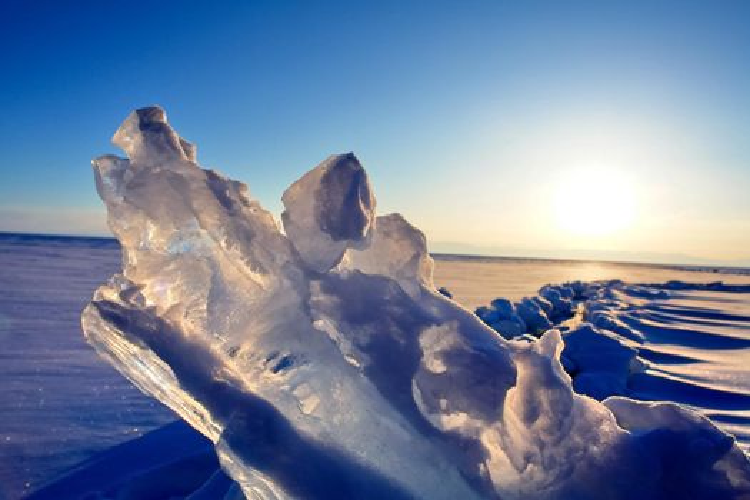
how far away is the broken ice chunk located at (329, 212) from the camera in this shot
The camera sees the broken ice chunk located at (329, 212) at a depth of 116.6 centimetres.

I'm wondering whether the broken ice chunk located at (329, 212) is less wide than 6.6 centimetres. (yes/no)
No

